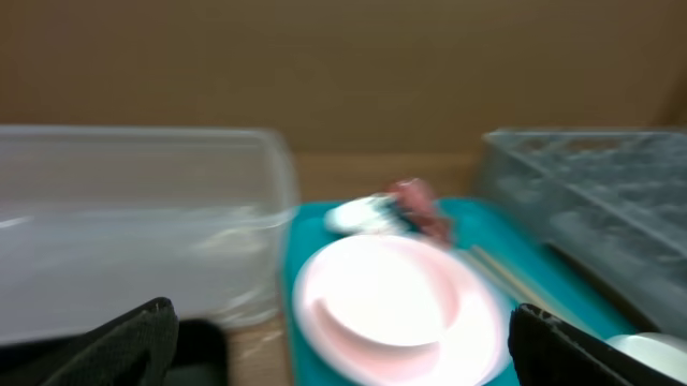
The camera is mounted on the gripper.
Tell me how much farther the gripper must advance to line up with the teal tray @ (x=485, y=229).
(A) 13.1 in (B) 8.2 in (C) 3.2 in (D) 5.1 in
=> A
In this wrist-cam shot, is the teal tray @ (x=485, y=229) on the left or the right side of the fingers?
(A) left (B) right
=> B
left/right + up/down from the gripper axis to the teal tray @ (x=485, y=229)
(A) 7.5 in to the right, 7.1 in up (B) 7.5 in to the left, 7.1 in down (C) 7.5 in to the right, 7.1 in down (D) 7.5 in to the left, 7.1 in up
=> C
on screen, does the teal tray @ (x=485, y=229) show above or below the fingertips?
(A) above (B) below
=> A
